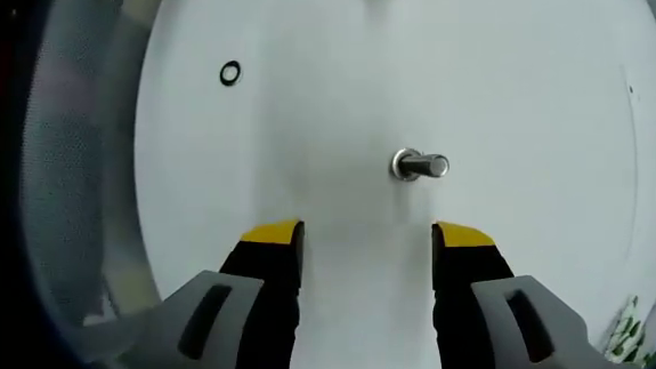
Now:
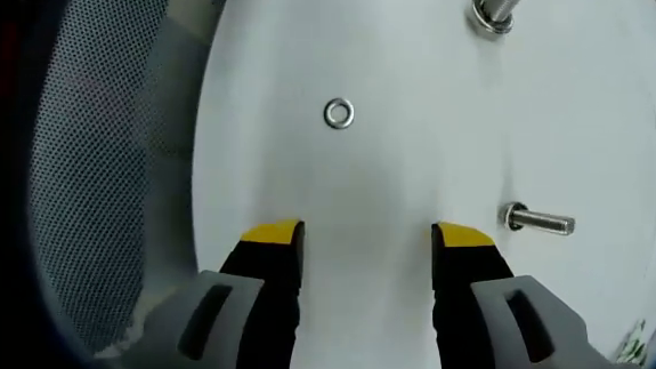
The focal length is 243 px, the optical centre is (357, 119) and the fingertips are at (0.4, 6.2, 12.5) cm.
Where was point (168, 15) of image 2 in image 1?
[123, 11]
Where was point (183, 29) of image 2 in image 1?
[132, 22]
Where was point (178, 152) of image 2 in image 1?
[124, 127]
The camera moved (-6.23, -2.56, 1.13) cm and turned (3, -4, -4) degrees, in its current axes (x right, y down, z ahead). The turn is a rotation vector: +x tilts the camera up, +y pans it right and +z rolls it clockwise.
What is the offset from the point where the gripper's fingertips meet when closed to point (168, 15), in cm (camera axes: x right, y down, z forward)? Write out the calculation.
Match in image 1: (123, 11)
Lens distortion: too large to triangulate
Depth ≈ 14.2 cm
Right of the camera ≈ -15.7 cm
Down from the camera ≈ -8.7 cm
From the fingertips = (right, down, depth) - fingertips = (-15.7, -8.7, 14.2) - (0.4, 6.2, 12.5) = (-16.1, -14.9, 1.7) cm
Between the fingers? no
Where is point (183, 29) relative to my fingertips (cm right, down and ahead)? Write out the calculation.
Match in image 1: (132, 22)
Lens distortion: too large to triangulate
Depth ≈ 15.9 cm
Right of the camera ≈ -15.0 cm
Down from the camera ≈ -7.8 cm
From the fingertips = (right, down, depth) - fingertips = (-15.0, -7.8, 15.9) - (0.4, 6.2, 12.5) = (-15.4, -14.0, 3.4) cm
Between the fingers? no
